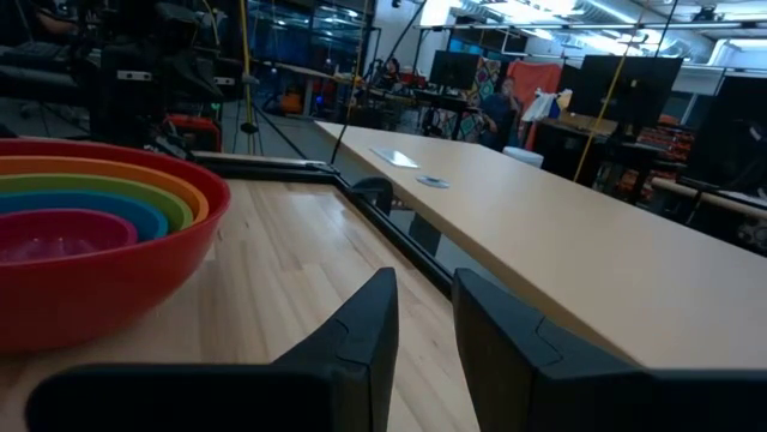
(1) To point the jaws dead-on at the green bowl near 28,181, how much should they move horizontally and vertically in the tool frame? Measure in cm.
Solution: 33 centimeters to the left, 4 centimeters down
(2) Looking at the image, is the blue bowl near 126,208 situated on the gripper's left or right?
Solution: Left
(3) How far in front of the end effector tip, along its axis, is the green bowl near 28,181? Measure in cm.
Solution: 24 centimeters
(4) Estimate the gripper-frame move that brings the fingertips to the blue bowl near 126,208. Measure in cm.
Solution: 26 centimeters to the left, 7 centimeters down, 26 centimeters forward
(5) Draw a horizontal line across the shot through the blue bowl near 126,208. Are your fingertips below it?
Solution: Yes
